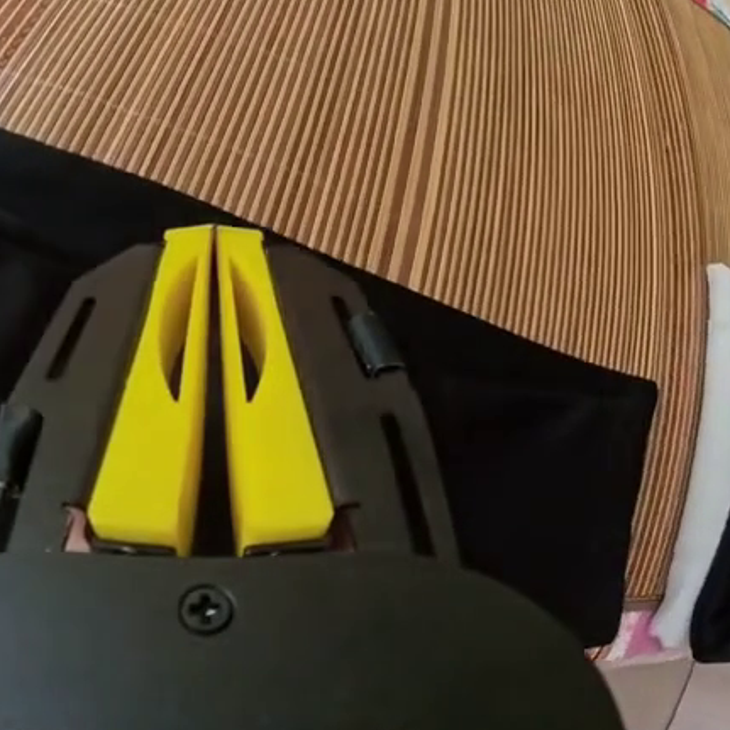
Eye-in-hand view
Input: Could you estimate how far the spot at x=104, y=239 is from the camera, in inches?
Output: 9.7
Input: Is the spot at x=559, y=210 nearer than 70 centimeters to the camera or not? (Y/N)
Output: Y
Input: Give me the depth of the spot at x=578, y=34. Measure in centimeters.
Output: 44.8
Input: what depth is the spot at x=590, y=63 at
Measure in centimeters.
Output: 44.6
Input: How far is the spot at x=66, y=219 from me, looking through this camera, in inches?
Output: 9.3
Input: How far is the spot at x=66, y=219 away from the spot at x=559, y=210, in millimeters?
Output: 393
